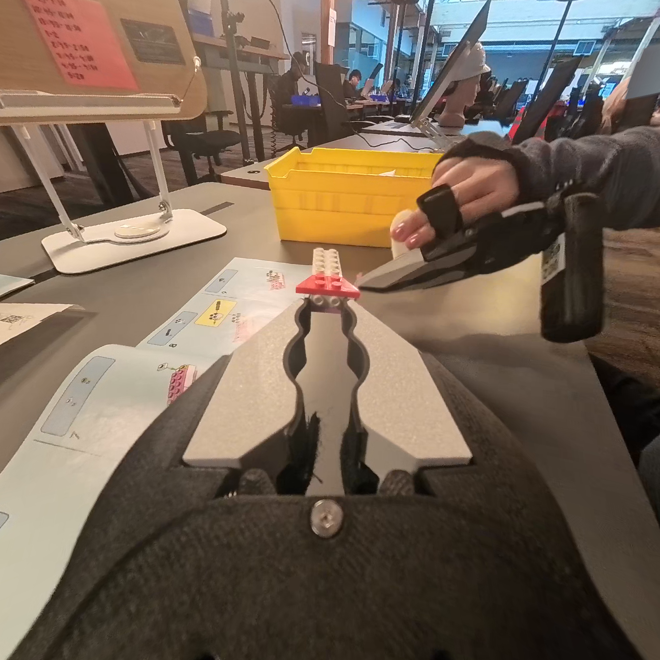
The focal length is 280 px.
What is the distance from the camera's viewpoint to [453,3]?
180.94 inches

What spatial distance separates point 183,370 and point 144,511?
15.9cm

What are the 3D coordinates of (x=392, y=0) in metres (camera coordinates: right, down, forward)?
(0.947, -5.031, 4.228)

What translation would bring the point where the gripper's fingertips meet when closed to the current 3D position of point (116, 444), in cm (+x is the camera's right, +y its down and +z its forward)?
(-13.1, 8.5, 1.7)

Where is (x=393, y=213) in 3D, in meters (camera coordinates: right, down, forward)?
(0.089, -0.164, 0.388)

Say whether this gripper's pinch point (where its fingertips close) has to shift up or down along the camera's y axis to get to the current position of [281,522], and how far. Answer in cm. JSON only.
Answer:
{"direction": "down", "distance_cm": 5.0}

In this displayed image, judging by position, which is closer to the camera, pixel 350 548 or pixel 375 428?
pixel 350 548

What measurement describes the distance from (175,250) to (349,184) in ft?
0.87

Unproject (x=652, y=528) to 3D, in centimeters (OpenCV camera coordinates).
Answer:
(18.0, 11.1, 15.4)

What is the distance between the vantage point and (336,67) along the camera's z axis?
1.99 meters

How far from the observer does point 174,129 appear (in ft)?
7.07

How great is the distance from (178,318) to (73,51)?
32.6 cm

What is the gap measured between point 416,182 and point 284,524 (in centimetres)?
39.9

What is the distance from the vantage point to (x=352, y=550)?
4.6 centimetres

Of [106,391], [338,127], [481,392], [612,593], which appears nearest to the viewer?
[612,593]

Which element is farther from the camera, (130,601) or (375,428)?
(375,428)

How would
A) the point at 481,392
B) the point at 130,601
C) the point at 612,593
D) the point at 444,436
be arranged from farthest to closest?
the point at 481,392 → the point at 612,593 → the point at 444,436 → the point at 130,601

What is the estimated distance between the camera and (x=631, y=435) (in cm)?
28.7

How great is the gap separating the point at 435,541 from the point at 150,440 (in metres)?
0.07

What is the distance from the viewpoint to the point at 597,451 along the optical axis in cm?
18.8

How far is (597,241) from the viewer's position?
203 millimetres

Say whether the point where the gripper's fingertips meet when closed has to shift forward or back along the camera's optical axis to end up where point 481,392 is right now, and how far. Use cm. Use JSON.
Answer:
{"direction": "forward", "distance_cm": 7.2}

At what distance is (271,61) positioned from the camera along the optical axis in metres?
2.31

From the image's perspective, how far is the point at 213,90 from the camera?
2.78 meters

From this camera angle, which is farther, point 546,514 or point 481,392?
point 481,392

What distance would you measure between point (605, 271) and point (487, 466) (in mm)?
2538

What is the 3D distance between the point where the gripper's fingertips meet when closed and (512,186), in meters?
0.19
